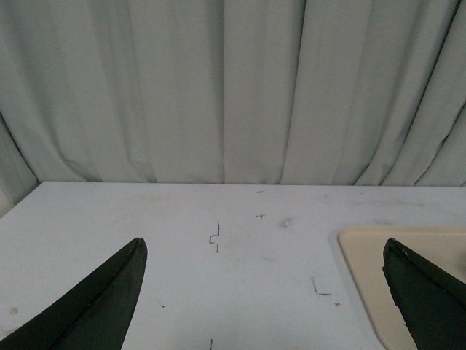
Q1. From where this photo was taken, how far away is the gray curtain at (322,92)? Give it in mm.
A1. 482

